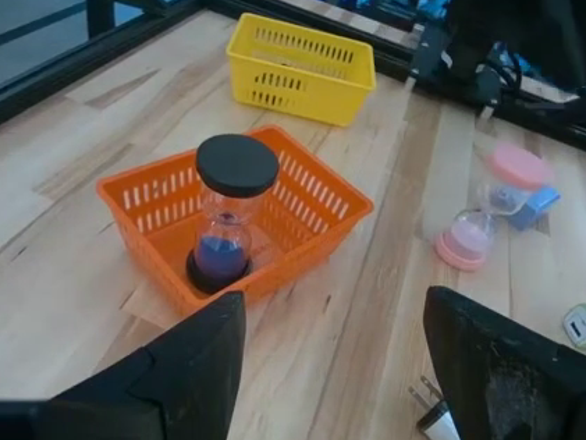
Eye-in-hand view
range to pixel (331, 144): 46.7 cm.
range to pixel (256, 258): 33.5 cm.
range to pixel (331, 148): 46.3 cm.
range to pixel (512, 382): 7.0 cm.
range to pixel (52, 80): 42.4 cm.
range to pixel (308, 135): 47.0 cm.
